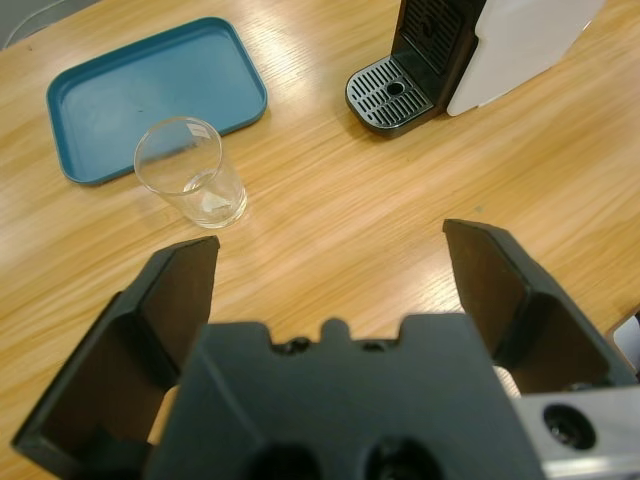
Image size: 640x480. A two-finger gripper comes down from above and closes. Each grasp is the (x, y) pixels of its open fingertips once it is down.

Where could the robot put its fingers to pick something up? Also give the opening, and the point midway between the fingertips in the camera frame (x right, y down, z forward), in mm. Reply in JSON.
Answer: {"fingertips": [[146, 198], [230, 140]], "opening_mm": 90, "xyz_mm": [-123, -81, 266]}

